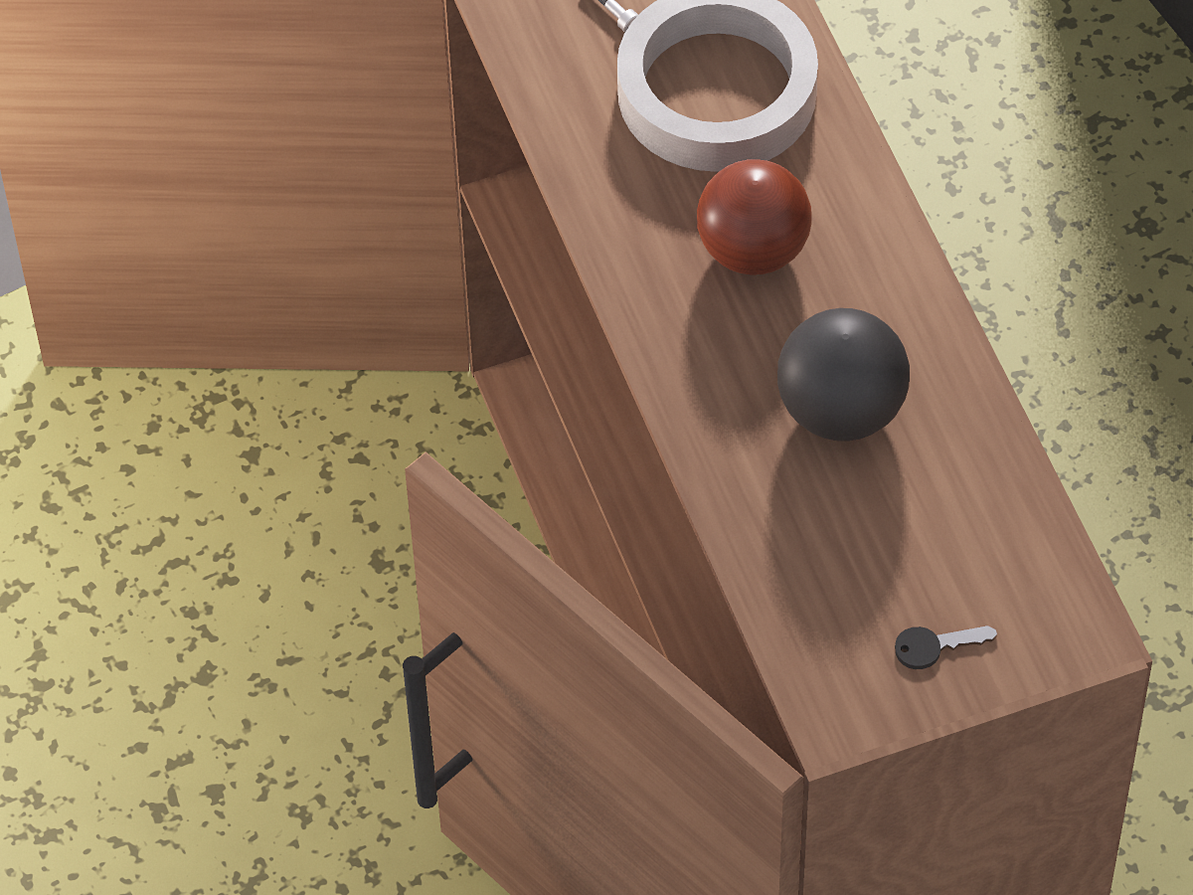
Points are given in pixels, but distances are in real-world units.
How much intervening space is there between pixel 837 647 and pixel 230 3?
517 mm

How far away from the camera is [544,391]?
8.341 feet

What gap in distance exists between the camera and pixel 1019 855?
212.2 cm

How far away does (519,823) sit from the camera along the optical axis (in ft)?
7.469

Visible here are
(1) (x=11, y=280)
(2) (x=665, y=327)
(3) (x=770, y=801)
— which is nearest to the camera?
(3) (x=770, y=801)

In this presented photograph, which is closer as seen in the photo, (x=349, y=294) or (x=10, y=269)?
(x=349, y=294)

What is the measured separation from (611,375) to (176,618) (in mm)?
319

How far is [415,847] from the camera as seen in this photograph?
7.820ft

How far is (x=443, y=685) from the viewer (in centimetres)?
222.9

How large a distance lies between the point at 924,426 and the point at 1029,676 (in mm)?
147

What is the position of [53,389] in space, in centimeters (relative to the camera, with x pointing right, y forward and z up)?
(-32.4, 255.5, 3.5)

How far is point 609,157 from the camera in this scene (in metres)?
2.173

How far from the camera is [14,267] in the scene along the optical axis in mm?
3460

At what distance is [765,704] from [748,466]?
188 millimetres

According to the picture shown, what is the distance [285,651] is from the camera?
2.454m

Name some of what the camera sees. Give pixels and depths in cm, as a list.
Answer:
- ball (843, 374): 202.8 cm

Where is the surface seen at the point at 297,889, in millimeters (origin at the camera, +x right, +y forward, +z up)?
(-165, 2371, -244)

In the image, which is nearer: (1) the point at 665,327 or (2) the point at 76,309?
(1) the point at 665,327
